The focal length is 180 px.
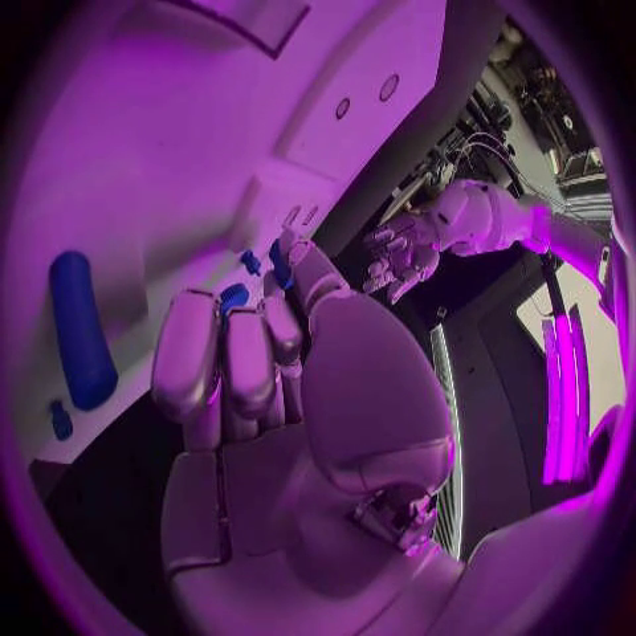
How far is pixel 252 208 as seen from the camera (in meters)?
0.102

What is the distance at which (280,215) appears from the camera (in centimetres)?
13.5

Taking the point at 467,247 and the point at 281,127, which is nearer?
the point at 281,127

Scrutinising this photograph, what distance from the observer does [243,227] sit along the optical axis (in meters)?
0.109

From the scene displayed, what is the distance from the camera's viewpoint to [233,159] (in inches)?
2.75

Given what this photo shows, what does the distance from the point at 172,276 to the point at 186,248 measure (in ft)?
0.060

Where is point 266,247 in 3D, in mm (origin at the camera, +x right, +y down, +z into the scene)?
(-47, -57, 171)

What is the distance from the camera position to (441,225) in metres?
0.229

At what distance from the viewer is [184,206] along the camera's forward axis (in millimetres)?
66

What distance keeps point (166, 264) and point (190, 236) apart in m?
0.019

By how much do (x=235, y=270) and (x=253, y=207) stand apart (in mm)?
72

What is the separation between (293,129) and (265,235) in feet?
0.247

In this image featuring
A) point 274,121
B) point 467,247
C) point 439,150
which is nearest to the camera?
point 274,121

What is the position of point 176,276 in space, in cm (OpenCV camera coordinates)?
(-8.7, -2.1, 9.2)

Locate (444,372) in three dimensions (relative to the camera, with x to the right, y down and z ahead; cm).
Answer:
(164.1, 55.8, 183.2)

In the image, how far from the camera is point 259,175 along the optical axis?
0.090 meters

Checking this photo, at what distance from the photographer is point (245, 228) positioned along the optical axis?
0.112 meters

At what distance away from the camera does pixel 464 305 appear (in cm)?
218.3

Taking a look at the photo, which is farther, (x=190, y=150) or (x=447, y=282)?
(x=447, y=282)

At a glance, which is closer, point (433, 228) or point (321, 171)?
point (321, 171)

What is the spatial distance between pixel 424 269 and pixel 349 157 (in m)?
0.180

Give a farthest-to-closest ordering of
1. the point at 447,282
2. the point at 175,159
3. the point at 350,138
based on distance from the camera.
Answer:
the point at 447,282, the point at 350,138, the point at 175,159

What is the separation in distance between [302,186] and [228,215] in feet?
0.211
